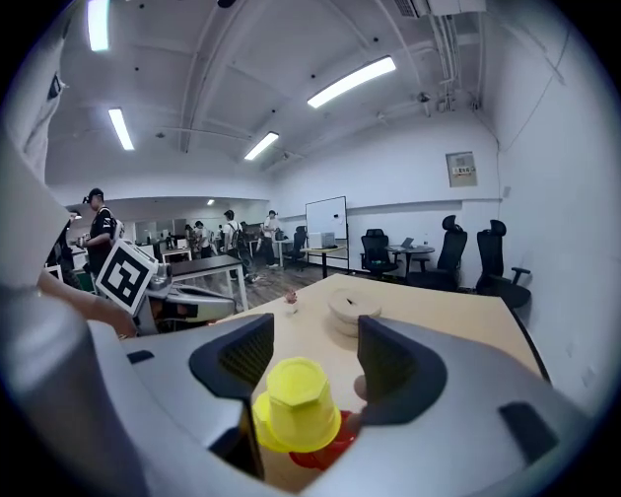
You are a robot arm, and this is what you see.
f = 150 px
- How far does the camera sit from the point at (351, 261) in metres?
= 3.24
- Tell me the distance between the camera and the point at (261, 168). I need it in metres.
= 4.46
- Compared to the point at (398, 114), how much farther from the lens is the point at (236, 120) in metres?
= 0.46
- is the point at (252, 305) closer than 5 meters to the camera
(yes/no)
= Yes.
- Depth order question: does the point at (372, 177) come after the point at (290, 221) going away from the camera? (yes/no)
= No.
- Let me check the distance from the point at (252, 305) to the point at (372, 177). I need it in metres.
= 3.08
